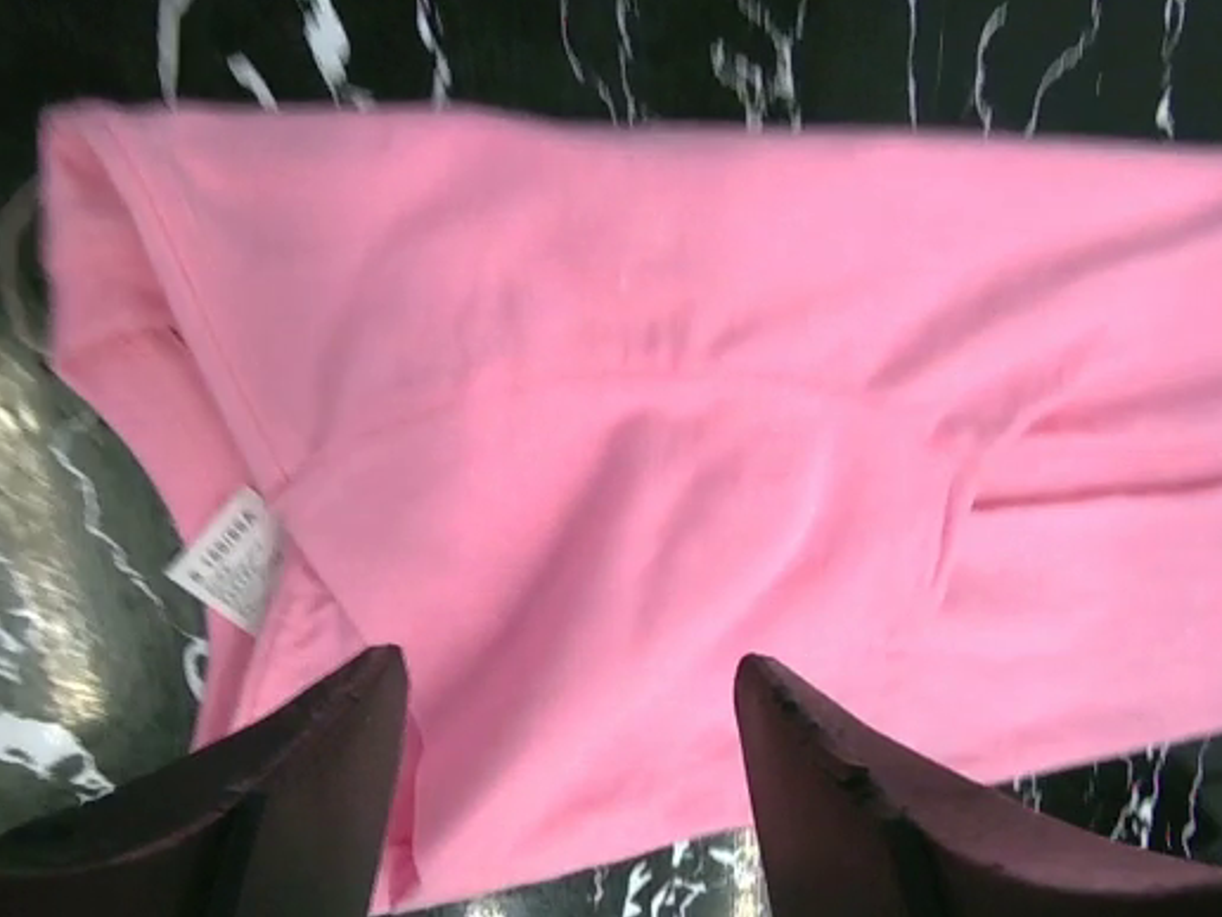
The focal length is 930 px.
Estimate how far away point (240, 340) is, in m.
0.203
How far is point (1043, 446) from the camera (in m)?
0.314
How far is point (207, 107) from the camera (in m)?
0.204
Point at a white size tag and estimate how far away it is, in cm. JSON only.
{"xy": [228, 567], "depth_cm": 23.1}
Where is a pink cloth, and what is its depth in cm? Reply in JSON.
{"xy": [953, 425], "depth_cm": 28.1}
